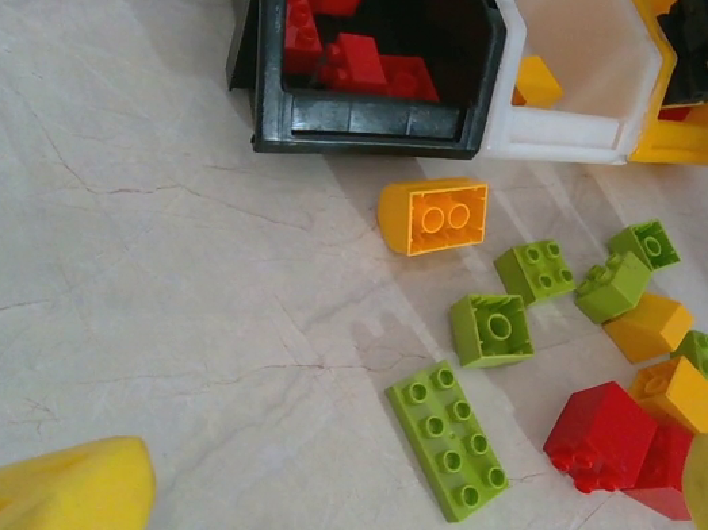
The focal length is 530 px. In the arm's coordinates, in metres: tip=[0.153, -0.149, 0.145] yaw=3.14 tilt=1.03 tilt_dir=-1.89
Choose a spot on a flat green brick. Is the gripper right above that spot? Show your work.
Flat green brick: at (450, 437)
Where the gripper would land: (255, 511)
Gap right in the image ≈ 0.078 m
Gap up in the image ≈ 0.030 m
Image right, in the arm's axes = (cos(yaw), sin(yaw)) = (cos(3.14), sin(3.14)) = (-1.000, 0.002)
Image up, in the arm's axes = (-sin(yaw), cos(yaw)) = (-0.002, -1.000)
Move = gap right · image right + gap up · image up = 0.078 · (-1.000, 0.002) + 0.030 · (-0.002, -1.000) = (-0.078, -0.030) m
Target = tip + move = (0.153, -0.149) + (-0.078, -0.030) = (0.075, -0.179) m
Length of the move = √((-0.078)² + (-0.030)²) = 0.084 m
Lined up (within 0.02 m)? 0.084 ≥ 0.02, so no
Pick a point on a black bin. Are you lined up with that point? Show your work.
Black bin: at (367, 121)
Where the gripper would land: (255, 511)
Gap right in the image ≈ 0.020 m
Gap up in the image ≈ 0.160 m
Image right, in the arm's axes = (cos(yaw), sin(yaw)) = (cos(3.14), sin(3.14)) = (-1.000, 0.002)
Image up, in the arm's axes = (-sin(yaw), cos(yaw)) = (-0.002, -1.000)
Move = gap right · image right + gap up · image up = 0.020 · (-1.000, 0.002) + 0.160 · (-0.002, -1.000) = (-0.020, -0.160) m
Target = tip + move = (0.153, -0.149) + (-0.020, -0.160) = (0.133, -0.309) m
Length of the move = √((-0.020)² + (-0.160)²) = 0.161 m
Lined up (within 0.02 m)? 0.161 ≥ 0.02, so no
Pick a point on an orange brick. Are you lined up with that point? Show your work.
Orange brick: at (435, 215)
Where the gripper would land: (255, 511)
Gap right in the image ≈ 0.065 m
Gap up in the image ≈ 0.133 m
Image right, in the arm's axes = (cos(yaw), sin(yaw)) = (cos(3.14), sin(3.14)) = (-1.000, 0.002)
Image up, in the arm's axes = (-sin(yaw), cos(yaw)) = (-0.002, -1.000)
Move = gap right · image right + gap up · image up = 0.065 · (-1.000, 0.002) + 0.133 · (-0.002, -1.000) = (-0.065, -0.133) m
Target = tip + move = (0.153, -0.149) + (-0.065, -0.133) = (0.088, -0.282) m
Length of the move = √((-0.065)² + (-0.133)²) = 0.148 m
Lined up (within 0.02 m)? 0.148 ≥ 0.02, so no
